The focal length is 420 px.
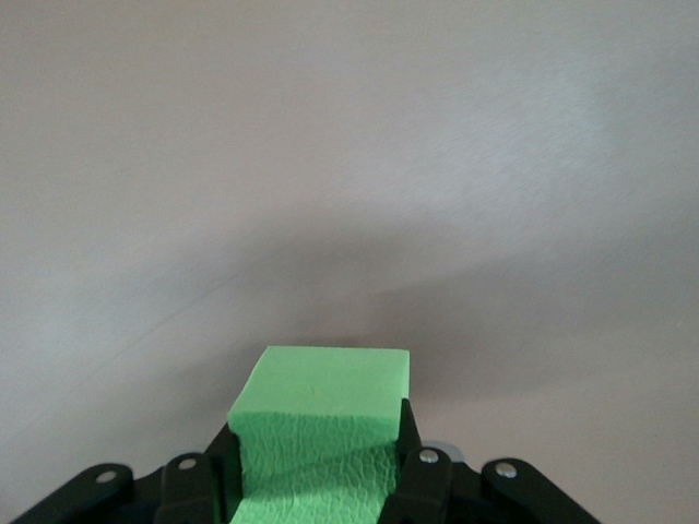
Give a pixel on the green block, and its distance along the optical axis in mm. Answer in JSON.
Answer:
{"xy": [318, 431], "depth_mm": 120}

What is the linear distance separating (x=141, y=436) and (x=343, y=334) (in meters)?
0.15

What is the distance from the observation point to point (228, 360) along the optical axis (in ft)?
0.83

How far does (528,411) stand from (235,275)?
183 millimetres

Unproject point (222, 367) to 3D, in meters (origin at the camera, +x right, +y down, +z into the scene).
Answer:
(-0.078, 0.062, 0.254)

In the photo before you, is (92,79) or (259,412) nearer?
(259,412)

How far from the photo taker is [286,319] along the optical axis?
0.806 ft

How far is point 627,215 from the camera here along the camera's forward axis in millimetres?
218

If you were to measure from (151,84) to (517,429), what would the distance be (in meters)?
0.29

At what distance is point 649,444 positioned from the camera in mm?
229

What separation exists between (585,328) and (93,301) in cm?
28.8

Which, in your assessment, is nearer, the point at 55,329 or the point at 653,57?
the point at 653,57

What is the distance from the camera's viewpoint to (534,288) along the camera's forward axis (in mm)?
227

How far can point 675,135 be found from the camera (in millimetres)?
211

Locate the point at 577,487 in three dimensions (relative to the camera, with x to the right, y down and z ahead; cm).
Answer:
(12.7, 12.7, 23.7)

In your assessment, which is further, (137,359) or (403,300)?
(137,359)

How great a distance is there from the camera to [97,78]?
0.797ft

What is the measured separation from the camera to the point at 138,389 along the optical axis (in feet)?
0.86
